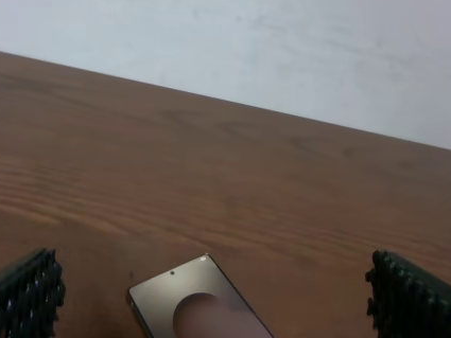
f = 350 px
<question>Robot, how far forward along the gripper's pointing direction is the phone near (187, 304) from your fingertips? Give it in centimetres.</question>
<answer>Roughly 10.9 cm.</answer>
<question>sideways offset the phone near (187, 304) vs gripper
Give it in centimetres.</question>
<answer>2.8 cm to the left.</answer>
